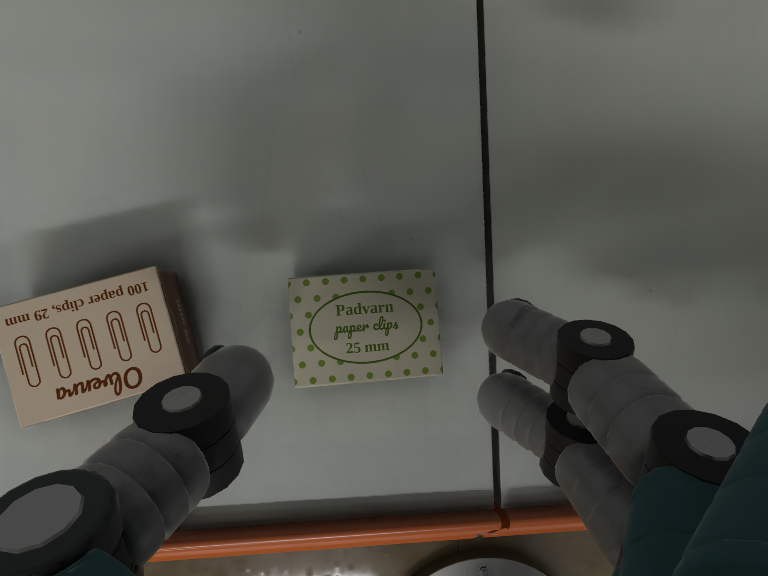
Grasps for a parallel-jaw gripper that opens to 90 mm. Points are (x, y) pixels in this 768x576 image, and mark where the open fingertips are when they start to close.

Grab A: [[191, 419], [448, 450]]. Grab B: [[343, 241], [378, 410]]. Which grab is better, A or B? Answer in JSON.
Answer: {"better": "B", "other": "misses"}

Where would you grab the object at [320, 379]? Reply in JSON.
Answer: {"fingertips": [[361, 243], [367, 410]]}

